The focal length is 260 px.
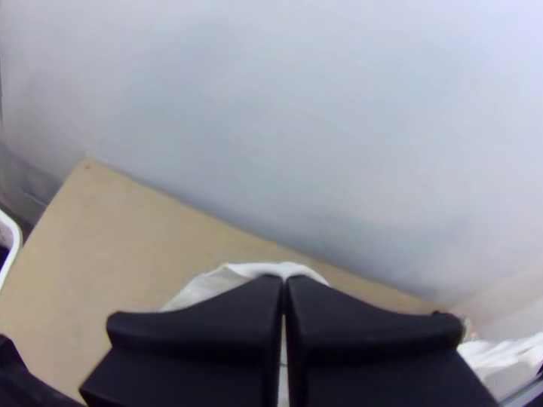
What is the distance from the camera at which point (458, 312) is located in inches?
37.77

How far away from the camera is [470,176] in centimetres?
39.9

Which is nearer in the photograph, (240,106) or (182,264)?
(240,106)

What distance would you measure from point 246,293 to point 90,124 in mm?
517

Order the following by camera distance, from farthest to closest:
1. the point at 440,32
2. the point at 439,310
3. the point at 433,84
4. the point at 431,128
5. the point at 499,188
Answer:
the point at 439,310, the point at 499,188, the point at 431,128, the point at 433,84, the point at 440,32

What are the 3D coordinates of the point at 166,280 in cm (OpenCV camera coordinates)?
(-18.5, 13.4, 41.5)

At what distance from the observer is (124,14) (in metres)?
0.254

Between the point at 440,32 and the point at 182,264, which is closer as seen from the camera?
the point at 440,32

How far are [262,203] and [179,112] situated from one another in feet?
0.794

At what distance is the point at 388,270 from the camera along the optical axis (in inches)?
26.99

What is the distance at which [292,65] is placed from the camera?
312 millimetres

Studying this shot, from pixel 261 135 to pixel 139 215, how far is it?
0.911ft

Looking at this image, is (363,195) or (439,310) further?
(439,310)

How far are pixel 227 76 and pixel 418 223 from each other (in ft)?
1.607

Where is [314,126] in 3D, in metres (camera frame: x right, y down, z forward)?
(0.065, -0.118, 0.381)

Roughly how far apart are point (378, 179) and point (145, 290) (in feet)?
1.492

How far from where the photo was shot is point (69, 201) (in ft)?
1.289

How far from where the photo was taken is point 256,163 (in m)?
0.450

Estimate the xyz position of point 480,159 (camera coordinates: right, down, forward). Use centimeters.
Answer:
(38.8, -8.5, 36.4)

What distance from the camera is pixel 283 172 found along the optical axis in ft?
1.507

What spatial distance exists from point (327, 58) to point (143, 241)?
0.425 meters

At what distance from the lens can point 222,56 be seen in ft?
1.015

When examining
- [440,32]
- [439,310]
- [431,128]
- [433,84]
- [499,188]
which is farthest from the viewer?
[439,310]
